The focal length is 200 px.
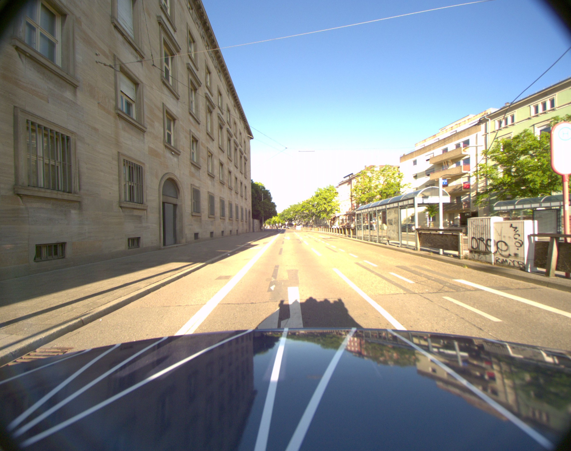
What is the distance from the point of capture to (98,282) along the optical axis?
229 inches

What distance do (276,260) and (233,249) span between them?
5537 millimetres

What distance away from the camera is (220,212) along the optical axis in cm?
2210

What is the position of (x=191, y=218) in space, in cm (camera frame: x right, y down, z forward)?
(-737, -75, 1560)

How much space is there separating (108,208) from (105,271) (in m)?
2.88

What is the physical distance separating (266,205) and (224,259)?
44.8 metres

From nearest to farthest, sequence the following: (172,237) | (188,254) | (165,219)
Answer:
(188,254) < (165,219) < (172,237)

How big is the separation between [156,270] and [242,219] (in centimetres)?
2518

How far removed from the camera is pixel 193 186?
1578cm

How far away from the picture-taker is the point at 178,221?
14109 millimetres

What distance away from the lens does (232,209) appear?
87.3 ft

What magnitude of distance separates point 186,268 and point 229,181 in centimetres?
2091

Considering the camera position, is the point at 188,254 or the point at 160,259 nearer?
the point at 160,259

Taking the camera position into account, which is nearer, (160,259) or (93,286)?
(93,286)

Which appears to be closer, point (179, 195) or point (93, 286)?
point (93, 286)

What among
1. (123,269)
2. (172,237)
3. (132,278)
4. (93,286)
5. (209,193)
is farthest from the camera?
(209,193)

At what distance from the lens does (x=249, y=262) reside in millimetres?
9225

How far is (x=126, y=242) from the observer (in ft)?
31.1

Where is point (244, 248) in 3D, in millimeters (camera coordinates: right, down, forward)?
(-3226, 1586, 15345)

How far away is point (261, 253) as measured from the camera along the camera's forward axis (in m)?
12.1

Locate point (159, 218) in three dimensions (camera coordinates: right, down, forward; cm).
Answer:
(-736, -55, 1160)

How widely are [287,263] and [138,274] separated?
17.8ft

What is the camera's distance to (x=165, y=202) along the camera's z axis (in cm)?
1272
